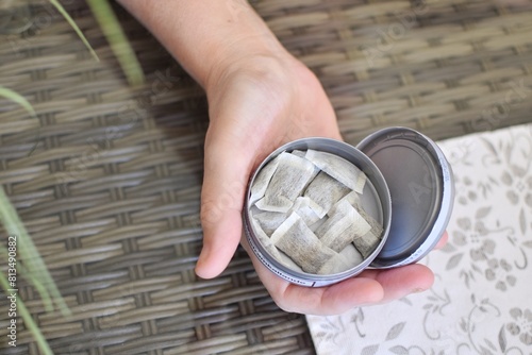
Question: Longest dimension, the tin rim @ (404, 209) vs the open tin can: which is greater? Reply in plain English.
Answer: Looks like the open tin can.

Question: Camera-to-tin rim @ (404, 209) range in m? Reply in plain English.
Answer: Maybe 0.45 m.

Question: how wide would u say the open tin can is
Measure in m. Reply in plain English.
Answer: About 0.06 m across.

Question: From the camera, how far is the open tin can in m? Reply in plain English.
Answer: Estimated at 0.45 m.

